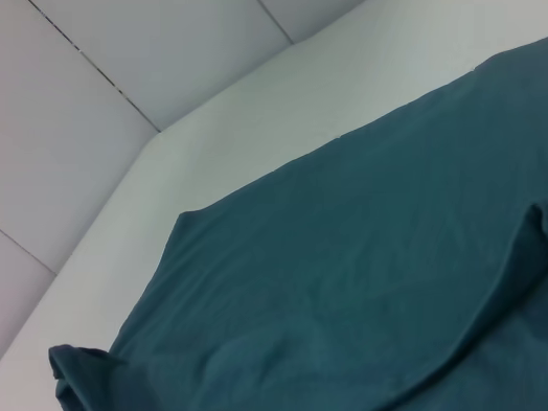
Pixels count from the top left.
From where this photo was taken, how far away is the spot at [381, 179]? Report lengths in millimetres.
532
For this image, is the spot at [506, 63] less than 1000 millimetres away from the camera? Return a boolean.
True
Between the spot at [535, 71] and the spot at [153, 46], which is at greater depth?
spot at [153, 46]
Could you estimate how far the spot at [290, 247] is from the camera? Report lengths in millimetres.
559
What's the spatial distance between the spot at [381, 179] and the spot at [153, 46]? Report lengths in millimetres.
725
